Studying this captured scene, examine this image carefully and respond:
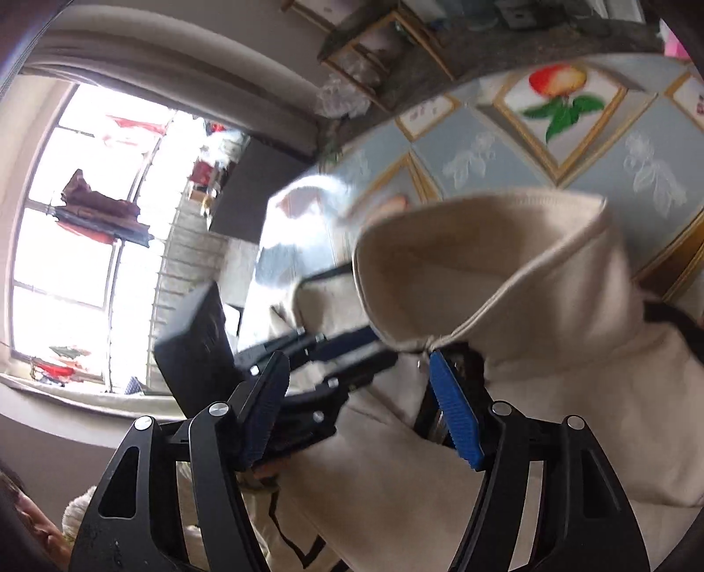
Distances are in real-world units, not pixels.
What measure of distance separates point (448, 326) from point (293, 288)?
0.631 ft

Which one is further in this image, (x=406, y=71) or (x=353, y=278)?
(x=406, y=71)

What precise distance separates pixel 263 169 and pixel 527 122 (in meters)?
1.375

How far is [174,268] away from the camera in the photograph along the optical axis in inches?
79.34

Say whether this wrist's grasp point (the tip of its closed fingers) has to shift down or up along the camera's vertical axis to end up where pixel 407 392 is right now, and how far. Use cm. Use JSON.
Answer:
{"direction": "down", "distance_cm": 3.9}

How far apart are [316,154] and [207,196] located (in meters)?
0.659

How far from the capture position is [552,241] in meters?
0.109

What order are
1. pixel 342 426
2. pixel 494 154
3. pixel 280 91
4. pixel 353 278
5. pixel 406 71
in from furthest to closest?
pixel 280 91 > pixel 406 71 > pixel 353 278 > pixel 342 426 > pixel 494 154

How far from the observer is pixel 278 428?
144mm

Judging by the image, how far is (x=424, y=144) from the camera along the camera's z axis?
0.238 metres

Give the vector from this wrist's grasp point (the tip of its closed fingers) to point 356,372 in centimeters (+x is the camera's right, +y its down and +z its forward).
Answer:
(-0.4, 2.1, 4.6)

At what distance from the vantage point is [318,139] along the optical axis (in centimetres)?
142.5

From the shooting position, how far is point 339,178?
334 millimetres

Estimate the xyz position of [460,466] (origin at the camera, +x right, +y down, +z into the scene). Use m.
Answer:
(0.063, 0.112, 0.133)

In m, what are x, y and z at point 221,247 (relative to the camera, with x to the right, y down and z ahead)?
(-1.296, -0.372, 2.268)

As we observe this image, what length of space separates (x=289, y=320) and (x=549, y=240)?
27.1 centimetres

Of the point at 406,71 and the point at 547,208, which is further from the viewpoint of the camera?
the point at 406,71

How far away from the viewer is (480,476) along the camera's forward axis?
12.2 centimetres

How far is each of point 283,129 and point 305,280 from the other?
4.444 feet

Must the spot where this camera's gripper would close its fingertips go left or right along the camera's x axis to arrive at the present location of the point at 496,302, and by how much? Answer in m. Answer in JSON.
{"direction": "right", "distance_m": 0.059}

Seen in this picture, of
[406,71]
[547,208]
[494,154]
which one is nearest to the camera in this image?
[547,208]

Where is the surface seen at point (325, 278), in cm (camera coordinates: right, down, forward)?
(-3.6, -0.9, 27.9)

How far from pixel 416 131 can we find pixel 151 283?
2.551m

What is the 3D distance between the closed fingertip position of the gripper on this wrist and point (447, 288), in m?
0.073

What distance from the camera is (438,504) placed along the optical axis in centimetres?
13.5

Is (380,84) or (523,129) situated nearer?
(523,129)

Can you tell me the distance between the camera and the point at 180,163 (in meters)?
1.805
